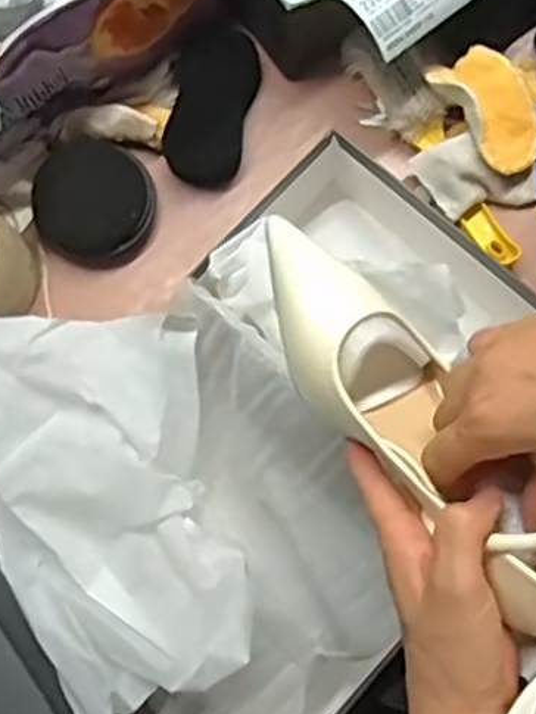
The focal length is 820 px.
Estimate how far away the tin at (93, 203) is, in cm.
64.7
